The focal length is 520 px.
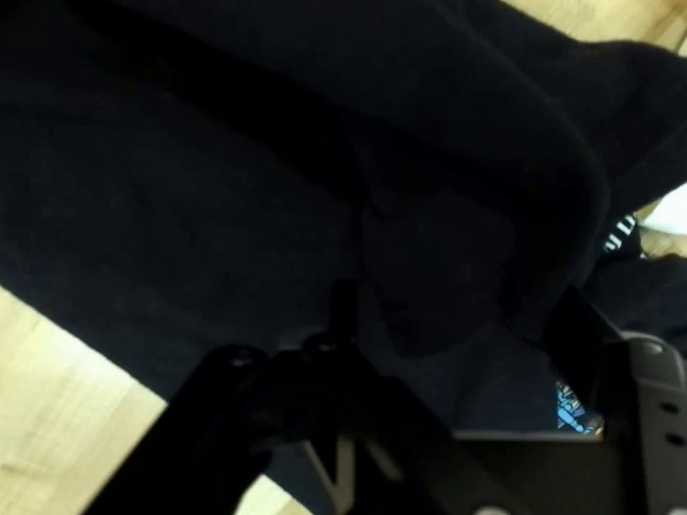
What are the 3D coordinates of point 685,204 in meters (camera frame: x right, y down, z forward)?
(0.128, -0.020, 0.192)

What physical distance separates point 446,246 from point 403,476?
8.0 centimetres

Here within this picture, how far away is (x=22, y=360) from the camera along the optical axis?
0.712ft

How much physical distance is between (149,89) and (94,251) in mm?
45

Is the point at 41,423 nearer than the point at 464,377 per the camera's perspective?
No

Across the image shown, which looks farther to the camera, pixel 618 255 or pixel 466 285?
pixel 618 255

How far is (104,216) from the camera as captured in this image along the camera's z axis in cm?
14.0

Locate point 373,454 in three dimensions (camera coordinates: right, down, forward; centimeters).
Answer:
(0.5, 3.3, 8.7)

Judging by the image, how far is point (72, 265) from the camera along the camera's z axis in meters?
0.142

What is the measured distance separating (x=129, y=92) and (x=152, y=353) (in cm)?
7.5

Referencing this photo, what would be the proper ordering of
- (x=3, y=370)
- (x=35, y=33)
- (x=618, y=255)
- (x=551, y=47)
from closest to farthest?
(x=35, y=33), (x=551, y=47), (x=618, y=255), (x=3, y=370)

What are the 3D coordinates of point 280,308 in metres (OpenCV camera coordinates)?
(-0.019, 0.016, 0.165)

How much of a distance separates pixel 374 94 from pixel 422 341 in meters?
0.070

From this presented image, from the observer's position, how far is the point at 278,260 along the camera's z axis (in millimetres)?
157

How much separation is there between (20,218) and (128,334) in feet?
0.138

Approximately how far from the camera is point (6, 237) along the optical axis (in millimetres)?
137

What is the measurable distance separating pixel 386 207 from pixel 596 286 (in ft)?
0.291

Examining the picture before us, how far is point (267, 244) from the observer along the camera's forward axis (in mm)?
154

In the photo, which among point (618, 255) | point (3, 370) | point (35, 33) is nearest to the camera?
point (35, 33)

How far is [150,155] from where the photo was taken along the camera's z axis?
0.139m

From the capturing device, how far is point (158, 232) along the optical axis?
0.480ft

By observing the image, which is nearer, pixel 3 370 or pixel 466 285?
pixel 466 285

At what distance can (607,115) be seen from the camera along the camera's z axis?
14.2cm
